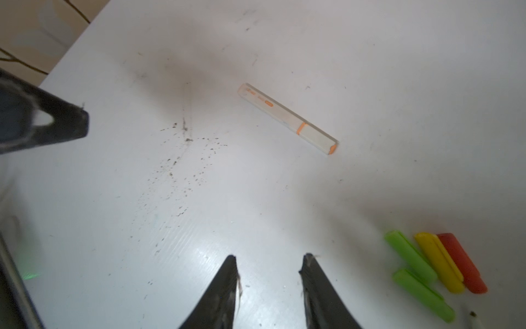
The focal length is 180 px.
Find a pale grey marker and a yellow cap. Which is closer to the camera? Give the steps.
Pale grey marker: at (287, 118), depth ~ 21.4 cm
Yellow cap: at (438, 262), depth ~ 14.4 cm
Comparison: 14.4 < 21.4
Closer: yellow cap
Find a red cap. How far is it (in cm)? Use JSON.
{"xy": [461, 266], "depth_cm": 14.1}
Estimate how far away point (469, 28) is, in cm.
19.6
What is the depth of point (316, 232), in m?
0.18
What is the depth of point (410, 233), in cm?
16.1
